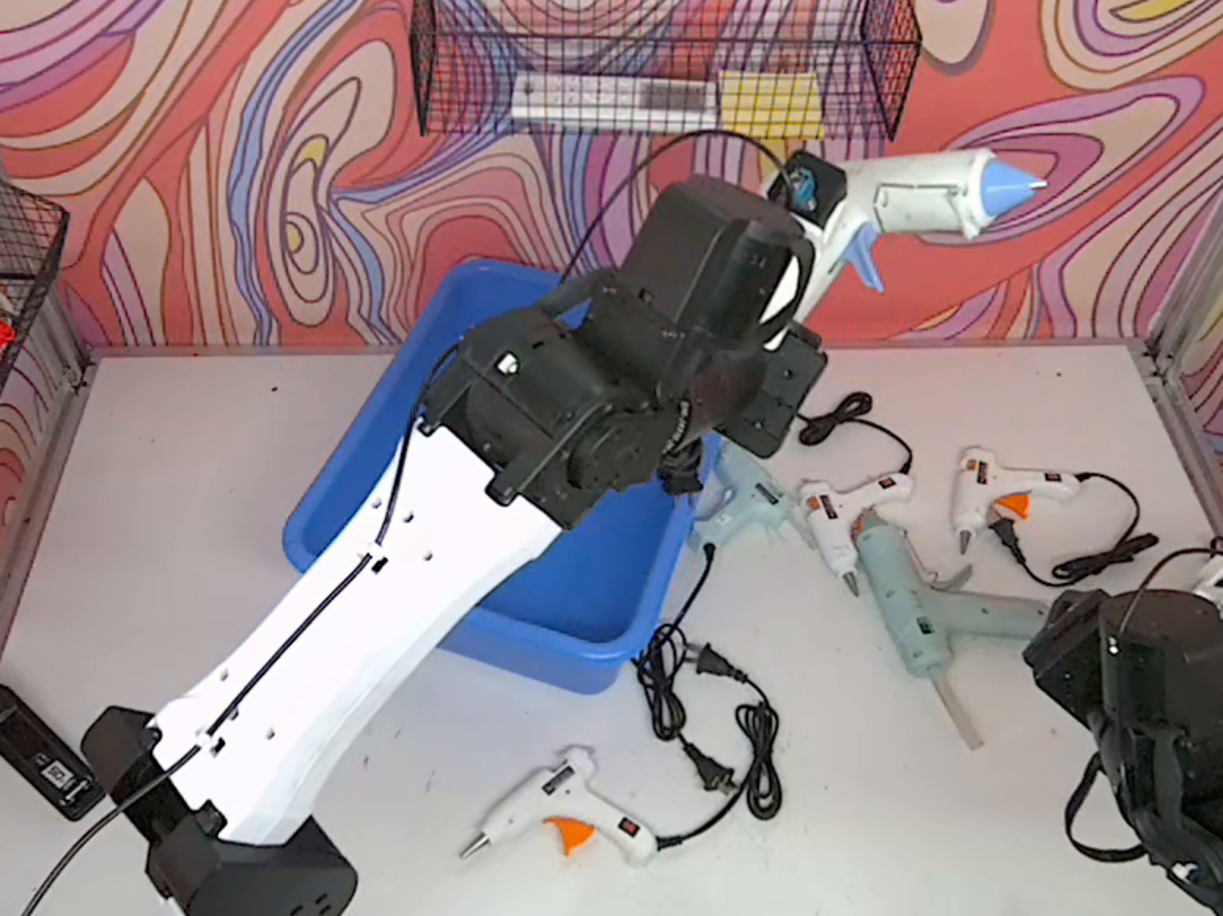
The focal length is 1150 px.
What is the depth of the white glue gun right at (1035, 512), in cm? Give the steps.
Actual span ≈ 16.1 cm
Edge pixels: (951, 492), (1119, 533)
Apparent span = √((1119 − 951)² + (533 − 492)²) = 173 px
Depth = focal length × actual span ÷ apparent span = 1150 × 16.1 ÷ 173 = 107.0 cm
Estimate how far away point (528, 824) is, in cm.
89.0
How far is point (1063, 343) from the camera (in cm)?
127.3
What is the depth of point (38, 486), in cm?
117.5
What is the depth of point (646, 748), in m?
0.939
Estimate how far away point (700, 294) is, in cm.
47.9
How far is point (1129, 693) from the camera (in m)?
0.598
